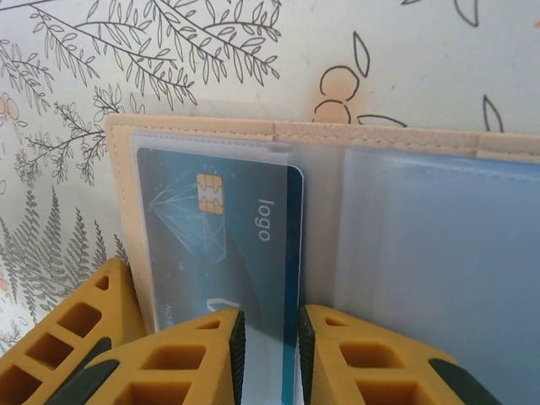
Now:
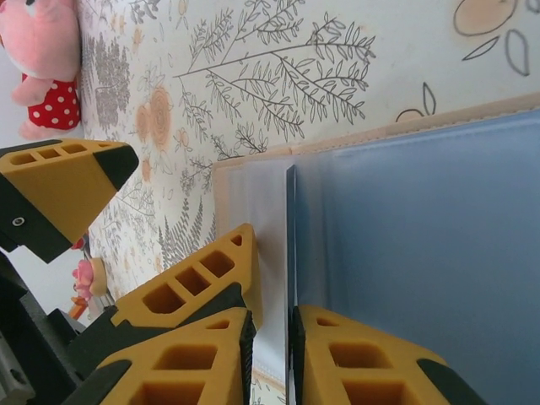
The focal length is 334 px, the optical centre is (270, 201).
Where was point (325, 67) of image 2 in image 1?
[218, 9]
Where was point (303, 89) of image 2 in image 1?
[188, 38]
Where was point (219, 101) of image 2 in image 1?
[60, 54]
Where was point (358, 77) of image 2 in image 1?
[266, 22]
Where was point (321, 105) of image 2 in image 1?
[217, 61]
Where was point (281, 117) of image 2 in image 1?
[160, 77]
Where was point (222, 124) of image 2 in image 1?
[70, 87]
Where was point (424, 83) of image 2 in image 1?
[355, 33]
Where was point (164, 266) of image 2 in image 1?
[12, 280]
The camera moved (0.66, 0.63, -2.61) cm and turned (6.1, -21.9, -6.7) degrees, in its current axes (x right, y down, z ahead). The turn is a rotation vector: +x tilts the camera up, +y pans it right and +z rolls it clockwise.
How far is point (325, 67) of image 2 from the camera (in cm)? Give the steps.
In image 1: (218, 9)
Lens distortion: small
Corrected for the turn = (218, 9) rotated by (-6.1, 21.9, 6.7) degrees = (367, 53)
Shift in x = 367 - 325 = 42 px
Pixels from centre = 367 - 270 = 97 px
Depth = (focal length * move right - pixels from centre * move ahead) / shift = (334 * 0.66 - 97 * (-2.61)) / 42 = (220.44 - (-253.17)) / 42 = 473.61 / 42 = 11.3 cm
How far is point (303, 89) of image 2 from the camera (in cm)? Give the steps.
In image 1: (188, 38)
Lens distortion: small
Corrected for the turn = (188, 38) rotated by (-6.1, 21.9, 6.7) degrees = (335, 81)
Shift in x = 335 - 303 = 32 px
Pixels from centre = 335 - 270 = 65 px
Depth = (focal length * move right - pixels from centre * move ahead) / shift = (334 * 0.66 - 65 * (-2.61)) / 32 = (220.44 - (-169.65)) / 32 = 390.09 / 32 = 12.2 cm
